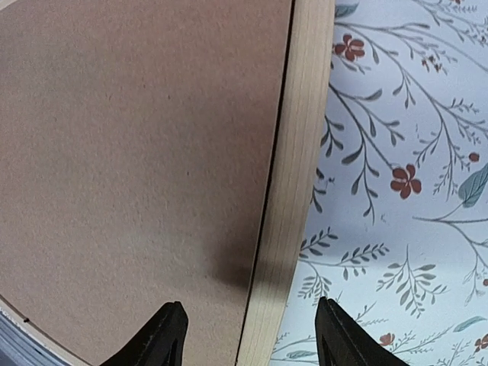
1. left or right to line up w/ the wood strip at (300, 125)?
right
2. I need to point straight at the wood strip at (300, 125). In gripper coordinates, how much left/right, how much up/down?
right: 22 millimetres, then up: 63 millimetres
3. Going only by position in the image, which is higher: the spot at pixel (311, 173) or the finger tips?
the spot at pixel (311, 173)
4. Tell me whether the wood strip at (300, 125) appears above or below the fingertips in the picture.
above
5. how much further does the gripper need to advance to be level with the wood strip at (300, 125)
45 millimetres
